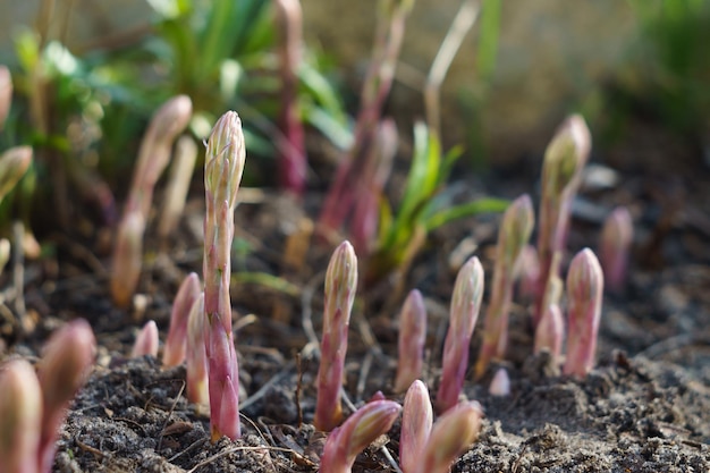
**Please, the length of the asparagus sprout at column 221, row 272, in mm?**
About 102 millimeters.

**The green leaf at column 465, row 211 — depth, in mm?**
About 569 millimeters.

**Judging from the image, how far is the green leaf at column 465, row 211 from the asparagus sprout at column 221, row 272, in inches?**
About 7.3 inches.

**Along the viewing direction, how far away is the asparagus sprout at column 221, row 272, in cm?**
About 40.9 centimeters.

